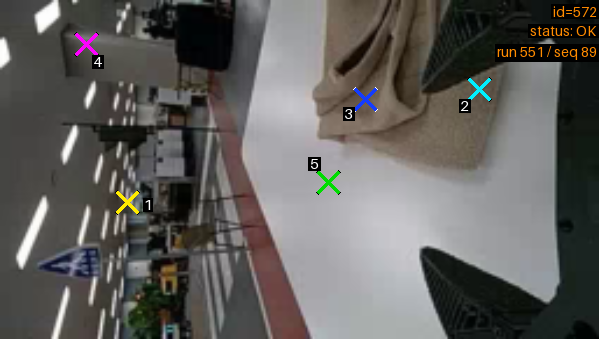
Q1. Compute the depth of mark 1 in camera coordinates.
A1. 826.7 cm.

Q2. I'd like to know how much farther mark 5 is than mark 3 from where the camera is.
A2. 10.8 cm.

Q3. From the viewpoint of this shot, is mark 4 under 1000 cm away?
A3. Yes.

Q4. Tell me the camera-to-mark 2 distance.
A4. 23.3 cm.

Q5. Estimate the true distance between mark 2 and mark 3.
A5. 13.5 cm.

